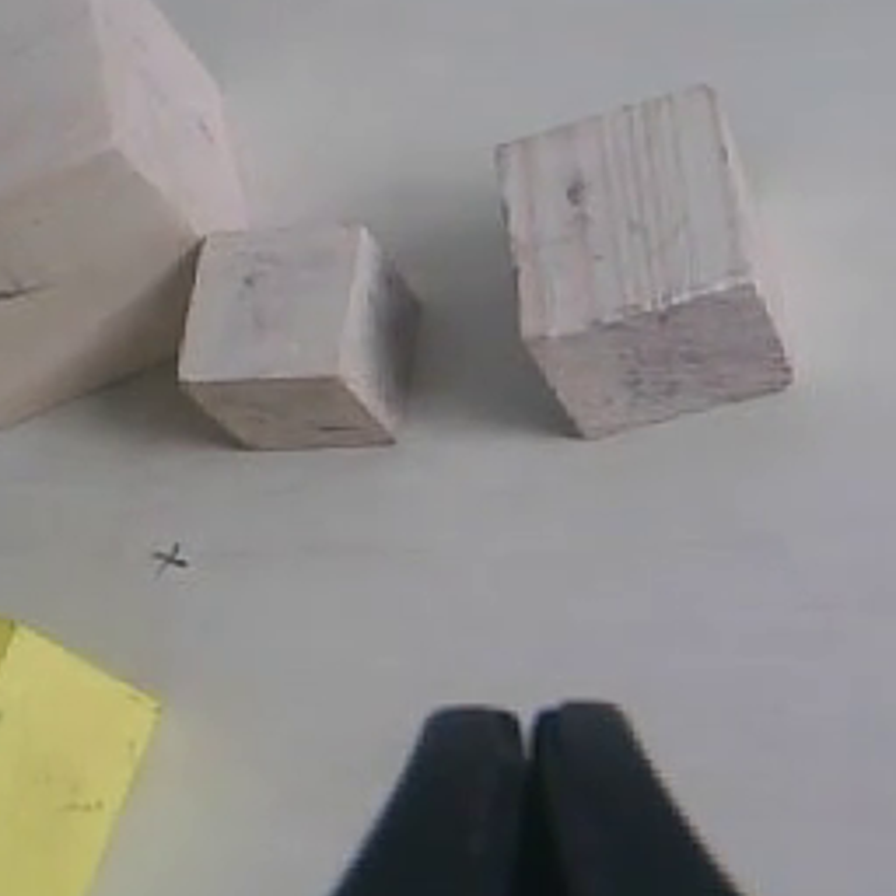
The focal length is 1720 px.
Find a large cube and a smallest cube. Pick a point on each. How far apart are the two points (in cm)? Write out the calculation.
Large cube: pixel (1, 127), depth ≈ 37.9 cm
Smallest cube: pixel (306, 316), depth ≈ 38.0 cm
Difference in the image plane ≈ 7.8 cm
Depth difference = 38.0 - 37.9 = 0.1 cm
Straight-line distance = √(difference in the image plane² + depth difference²) = √(7.8² + 0.1²) = 7.8 cm
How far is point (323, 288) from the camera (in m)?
0.382
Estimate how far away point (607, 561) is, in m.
0.373
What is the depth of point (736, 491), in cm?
37.0
